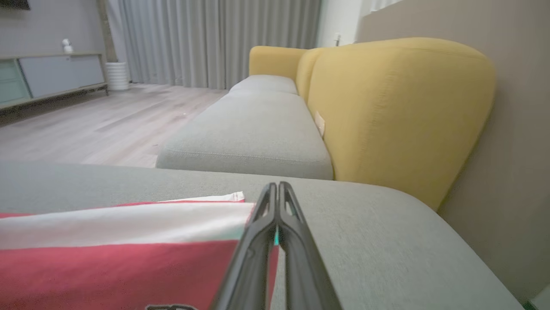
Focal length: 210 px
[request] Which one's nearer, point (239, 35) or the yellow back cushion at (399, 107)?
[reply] The yellow back cushion at (399, 107)
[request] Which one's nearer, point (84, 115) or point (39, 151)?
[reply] Point (39, 151)
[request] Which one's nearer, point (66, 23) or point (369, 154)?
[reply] Point (369, 154)
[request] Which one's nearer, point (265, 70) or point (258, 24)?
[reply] Point (265, 70)
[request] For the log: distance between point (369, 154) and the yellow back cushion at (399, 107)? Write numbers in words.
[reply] Thirteen centimetres
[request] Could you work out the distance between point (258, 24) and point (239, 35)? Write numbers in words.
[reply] Thirty-three centimetres
